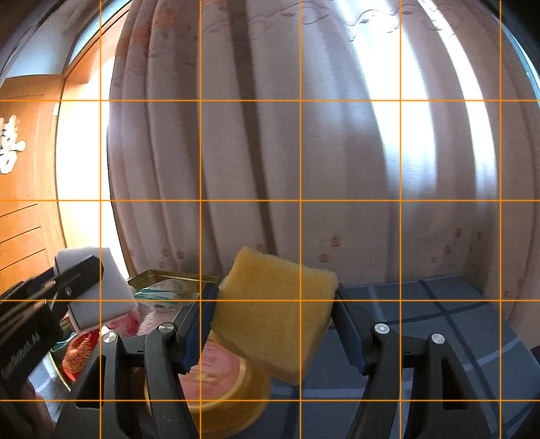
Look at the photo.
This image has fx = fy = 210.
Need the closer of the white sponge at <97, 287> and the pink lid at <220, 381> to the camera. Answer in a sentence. The white sponge sits closer.
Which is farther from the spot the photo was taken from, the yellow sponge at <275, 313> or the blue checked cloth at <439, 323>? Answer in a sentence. The blue checked cloth sits farther back.
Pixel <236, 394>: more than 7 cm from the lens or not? yes
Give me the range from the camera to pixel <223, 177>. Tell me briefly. About 31.9 cm from the camera.
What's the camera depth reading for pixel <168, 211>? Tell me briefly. Depth: 34.3 cm.
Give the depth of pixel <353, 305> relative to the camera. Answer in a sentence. That's 8.9 cm.
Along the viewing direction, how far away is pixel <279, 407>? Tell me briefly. 14.0 cm, roughly.
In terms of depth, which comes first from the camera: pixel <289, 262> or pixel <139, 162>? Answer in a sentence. That's pixel <289, 262>.
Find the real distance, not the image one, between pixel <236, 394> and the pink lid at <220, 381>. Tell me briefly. approx 1.9 cm
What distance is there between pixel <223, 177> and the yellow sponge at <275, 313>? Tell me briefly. 26.8 cm
